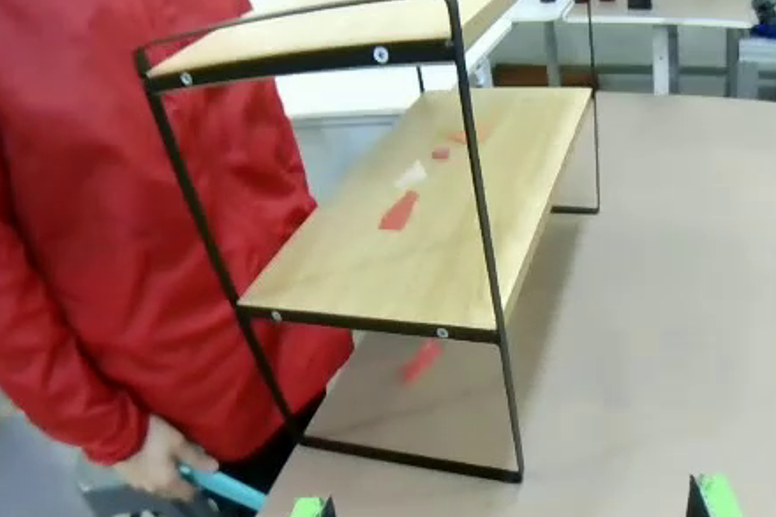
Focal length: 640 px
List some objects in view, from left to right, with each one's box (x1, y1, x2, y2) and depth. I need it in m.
red paper piece: [379, 191, 418, 231]; 0.507 m
white paper piece: [395, 161, 429, 191]; 0.563 m
red paper piece: [402, 341, 443, 385]; 0.609 m

